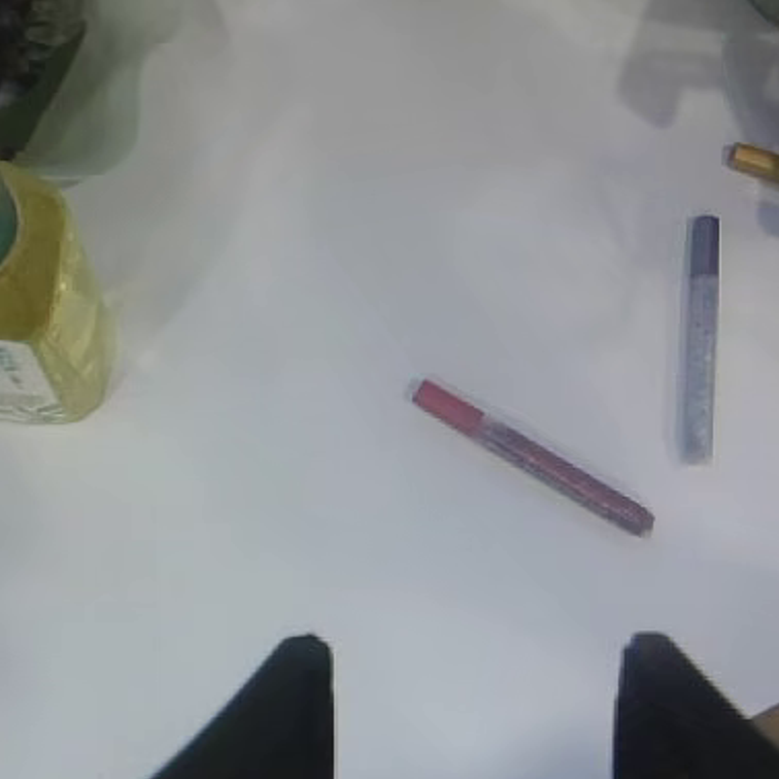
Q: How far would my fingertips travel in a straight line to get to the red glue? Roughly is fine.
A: The red glue lies roughly 360 mm from the fingertips.
